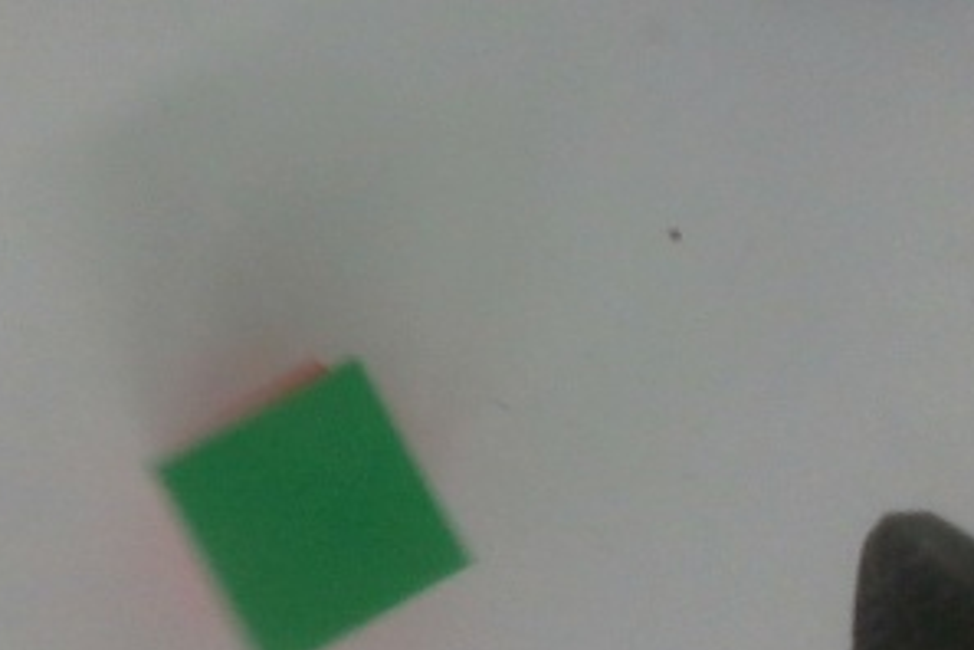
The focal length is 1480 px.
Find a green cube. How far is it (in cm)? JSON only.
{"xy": [326, 540], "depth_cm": 29.4}
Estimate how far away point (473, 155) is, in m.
0.438
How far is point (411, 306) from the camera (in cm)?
42.7
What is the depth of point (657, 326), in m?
0.428
